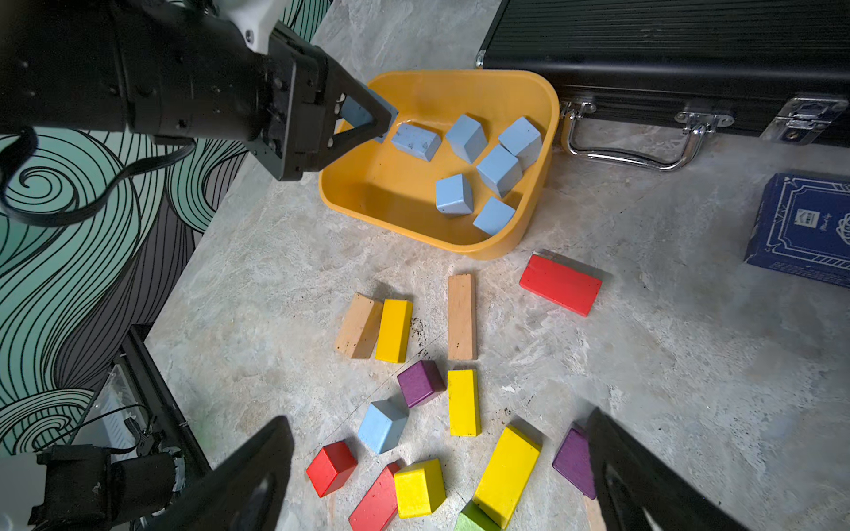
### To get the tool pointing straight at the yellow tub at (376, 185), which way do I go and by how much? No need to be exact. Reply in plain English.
Pointing the fingers straight at the yellow tub calls for a shift of 7 centimetres left and 0 centimetres up.

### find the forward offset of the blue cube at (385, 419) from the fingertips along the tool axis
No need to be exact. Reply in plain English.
Moving straight along its axis, the tool tip reaches the level of the blue cube at (385, 419) after 12 centimetres.

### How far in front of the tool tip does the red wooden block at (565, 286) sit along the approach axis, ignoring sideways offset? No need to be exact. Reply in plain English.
Along the tool axis, the red wooden block at (565, 286) sits beyond the tool tip by 15 centimetres.

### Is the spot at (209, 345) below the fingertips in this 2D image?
No.

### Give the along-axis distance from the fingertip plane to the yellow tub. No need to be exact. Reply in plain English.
In the gripper's forward direction, the gap from the tips to the yellow tub measures 32 centimetres.

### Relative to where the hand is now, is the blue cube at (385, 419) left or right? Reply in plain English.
To center on the blue cube at (385, 419), the arm must translate left.

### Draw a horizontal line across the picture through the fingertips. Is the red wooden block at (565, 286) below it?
No.

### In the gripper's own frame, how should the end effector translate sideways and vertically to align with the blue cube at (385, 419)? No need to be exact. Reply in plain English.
The in-plane displacement from the gripper axis to the blue cube at (385, 419) amounts to 4 centimetres left and 15 centimetres down.

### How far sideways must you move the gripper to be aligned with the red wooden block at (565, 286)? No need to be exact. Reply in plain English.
Lining my fingers up with the red wooden block at (565, 286) takes a sideways move of 11 centimetres right.

